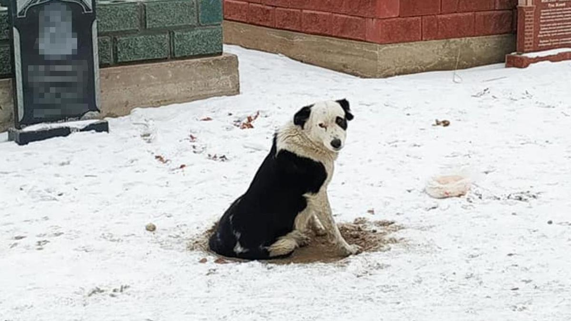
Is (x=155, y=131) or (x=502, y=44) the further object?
(x=502, y=44)

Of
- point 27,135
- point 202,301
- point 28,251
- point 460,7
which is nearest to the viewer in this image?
point 202,301

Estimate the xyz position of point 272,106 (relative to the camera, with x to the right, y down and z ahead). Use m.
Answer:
(-0.13, -0.55, 10.39)

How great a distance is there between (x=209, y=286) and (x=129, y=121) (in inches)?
182

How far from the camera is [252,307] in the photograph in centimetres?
519

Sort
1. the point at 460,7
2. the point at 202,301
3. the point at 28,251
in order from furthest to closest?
1. the point at 460,7
2. the point at 28,251
3. the point at 202,301

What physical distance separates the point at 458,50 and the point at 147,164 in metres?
5.43

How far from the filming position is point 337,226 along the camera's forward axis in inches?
258

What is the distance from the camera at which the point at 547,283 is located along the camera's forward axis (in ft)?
17.8

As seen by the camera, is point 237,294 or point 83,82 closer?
point 237,294

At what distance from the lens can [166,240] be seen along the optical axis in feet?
21.3

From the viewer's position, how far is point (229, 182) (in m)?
7.89

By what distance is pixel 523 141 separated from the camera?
29.0 ft

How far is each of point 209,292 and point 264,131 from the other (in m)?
4.13

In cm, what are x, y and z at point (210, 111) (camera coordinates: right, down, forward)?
(-77, -50, 1022)

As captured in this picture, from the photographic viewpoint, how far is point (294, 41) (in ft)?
43.3

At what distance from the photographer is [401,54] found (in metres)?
12.1

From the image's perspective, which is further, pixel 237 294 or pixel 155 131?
pixel 155 131

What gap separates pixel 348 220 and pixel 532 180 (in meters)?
1.63

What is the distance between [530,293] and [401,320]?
797 millimetres

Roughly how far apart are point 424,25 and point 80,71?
469cm

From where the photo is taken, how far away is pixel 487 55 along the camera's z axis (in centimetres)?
1285

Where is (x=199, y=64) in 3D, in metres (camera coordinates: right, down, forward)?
(-0.91, -1.01, 10.64)
